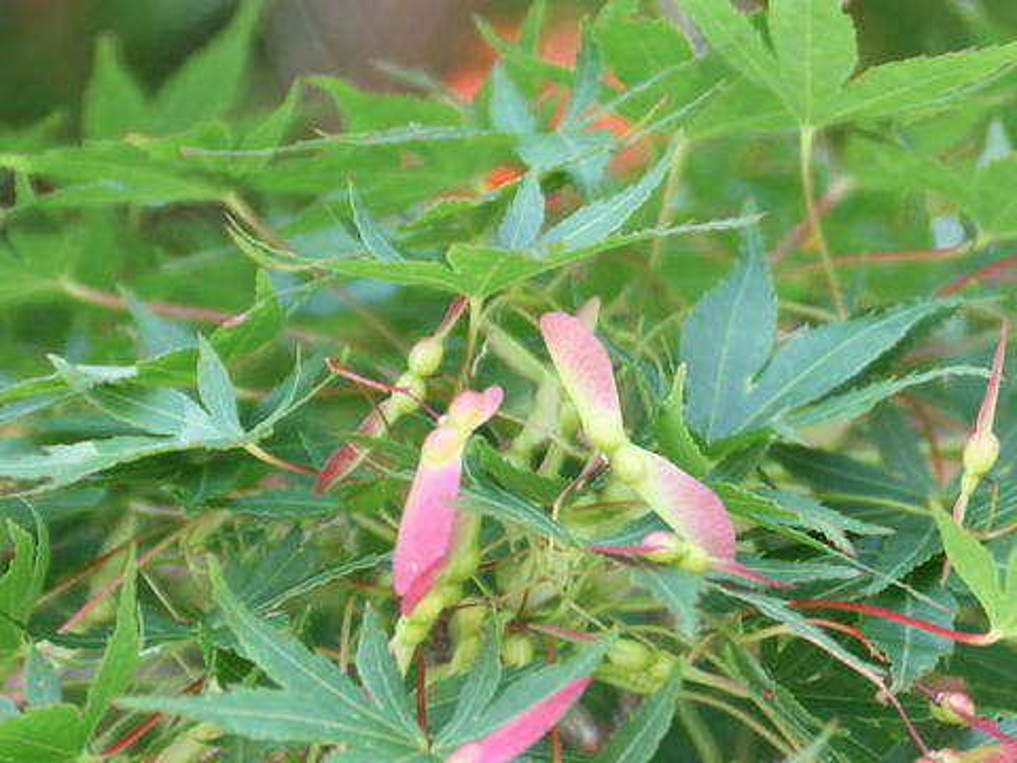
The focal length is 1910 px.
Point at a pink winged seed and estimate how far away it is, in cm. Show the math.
Position in the image: (426, 522)
Endpoints: (405, 613), (448, 429)
Apparent size = √((448 - 405)² + (613 - 429)²) = 189 px
Physical size ≈ 1.7 cm
Depth = focal length × physical size / apparent size = 1910 × 1.7 / 189 = 17.2 cm
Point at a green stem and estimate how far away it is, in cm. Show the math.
Position in the image: (816, 217)
Endpoints: (801, 128), (842, 318)
Apparent size = √((842 - 801)² + (318 - 128)²) = 194 px
Physical size ≈ 2.4 cm
Depth = focal length × physical size / apparent size = 1910 × 2.4 / 194 = 23.6 cm
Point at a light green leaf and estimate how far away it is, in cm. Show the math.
Position in the image: (272, 717)
Endpoints: (119, 700), (395, 738)
Apparent size = √((395 - 119)² + (738 - 700)²) = 279 px
Physical size ≈ 2.3 cm
Depth = focal length × physical size / apparent size = 1910 × 2.3 / 279 = 15.7 cm
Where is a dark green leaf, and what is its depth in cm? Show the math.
Position in the image: (729, 342)
Endpoints: (706, 439), (757, 229)
Apparent size = √((757 - 706)² + (439 - 229)²) = 216 px
Physical size ≈ 2.4 cm
Depth = focal length × physical size / apparent size = 1910 × 2.4 / 216 = 21.2 cm
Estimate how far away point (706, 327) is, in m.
0.210
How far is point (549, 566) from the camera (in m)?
0.183
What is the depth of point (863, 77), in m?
0.217
